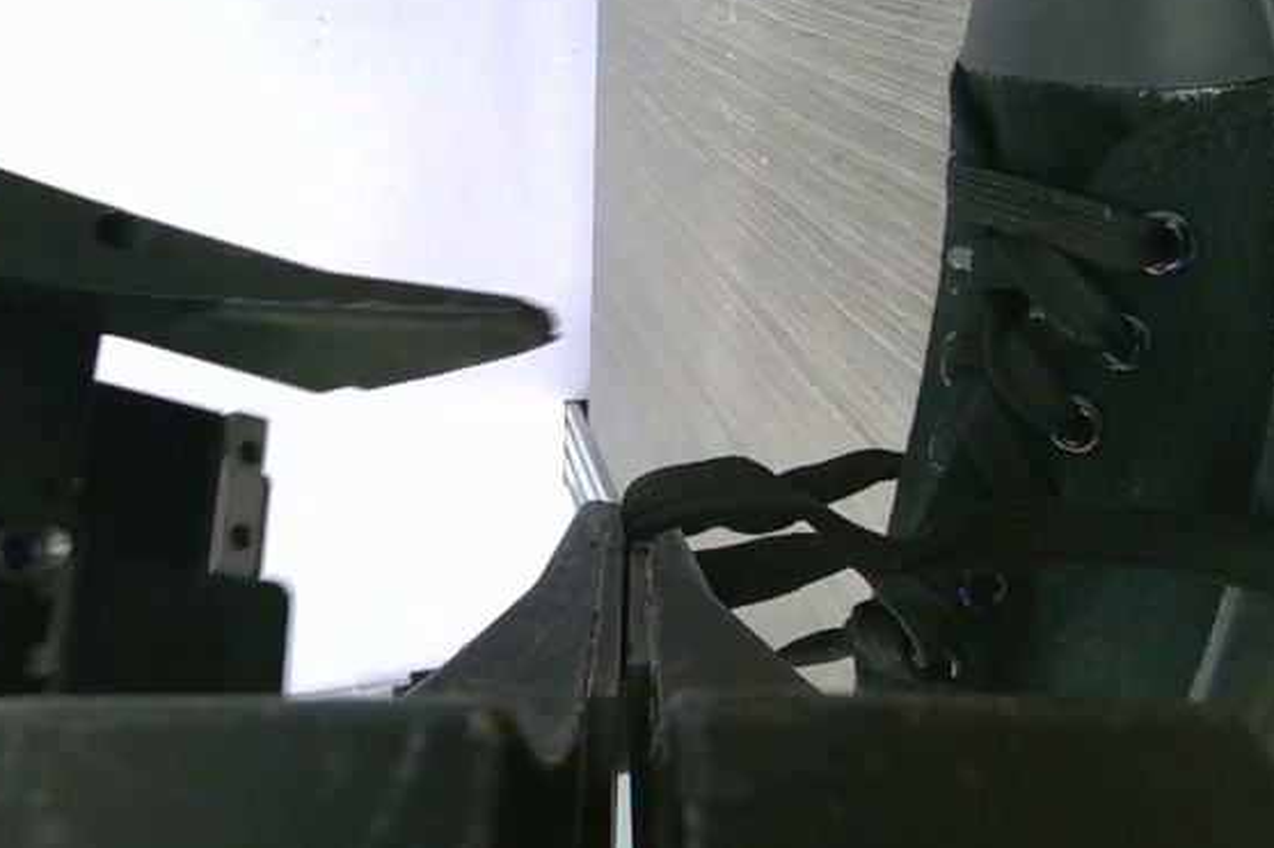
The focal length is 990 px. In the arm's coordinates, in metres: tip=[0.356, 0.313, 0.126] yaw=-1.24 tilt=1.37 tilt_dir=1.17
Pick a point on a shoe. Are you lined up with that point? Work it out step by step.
Shoe: pixel (1220, 325)
Spot straight below the gripper: (980, 494)
Error right in the image ≈ 0.032 m
Error up in the image ≈ 0.030 m
Image right, in the arm's axes = (cos(yaw), sin(yaw)) = (cos(-1.24), sin(-1.24)) = (0.325, -0.946)
Image up, in the arm's axes = (-sin(yaw), cos(yaw)) = (0.946, 0.325)
Move = error right × image right + error up × image up = 0.032 × (0.325, -0.946) + 0.030 × (0.946, 0.325) = (0.039, -0.021) m
Target = tip + move = (0.356, 0.313) + (0.039, -0.021) = (0.395, 0.292) m
Length of the move = √(0.039² + (-0.021)²) = 0.044 m
Lined up (within 0.02 m)? 0.044 ≥ 0.02, so no
